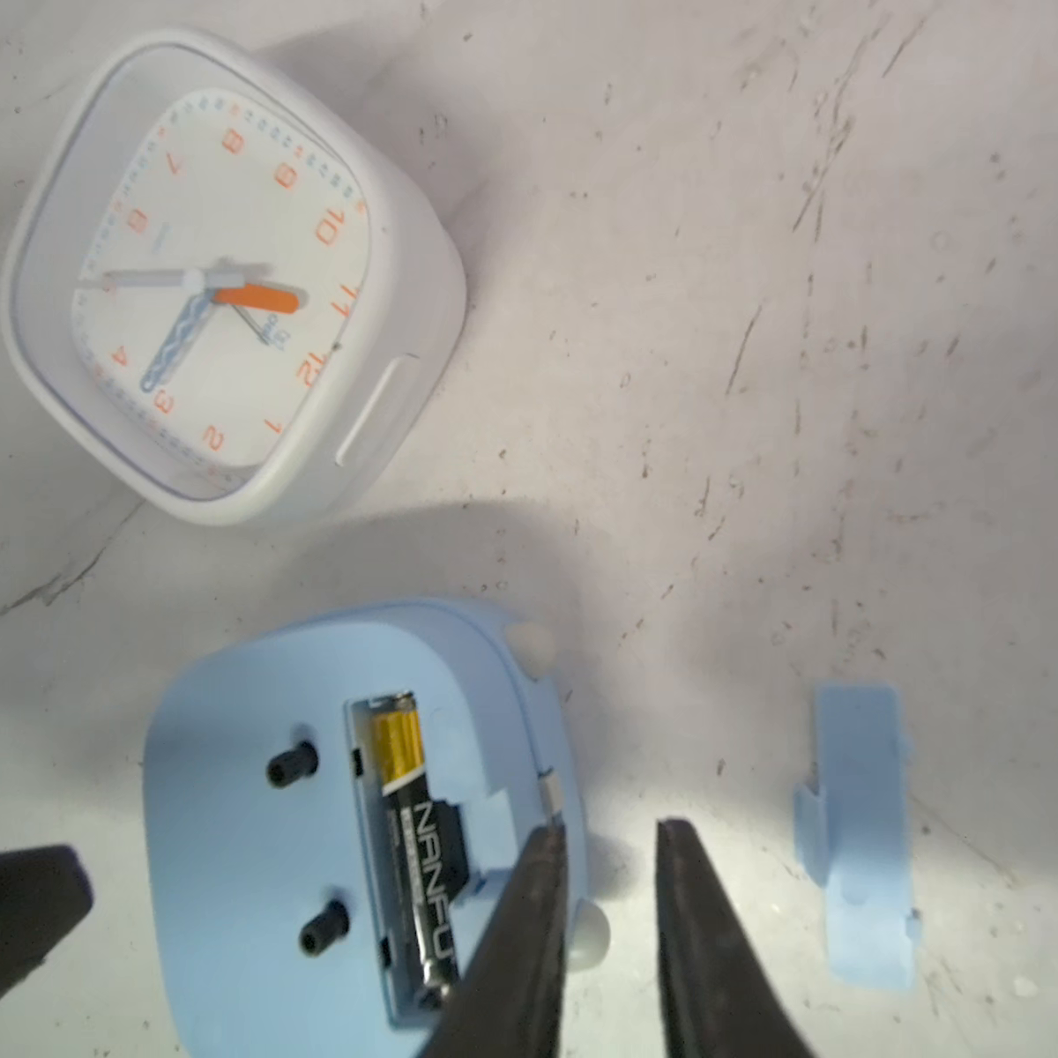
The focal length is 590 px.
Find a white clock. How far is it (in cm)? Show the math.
Position in the image: (232, 284)
Edges: (102, 462), (345, 125)
Apparent span = sqrt((345 - 102)**2 + (462 - 125)**2) = 415 px
Real span ~ 8.9 cm
Distance = focal length * real span / apparent span = 590 * 8.9 / 415 = 12.7 cm
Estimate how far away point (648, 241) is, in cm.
14.5
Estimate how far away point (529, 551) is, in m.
0.151
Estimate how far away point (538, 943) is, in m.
0.069
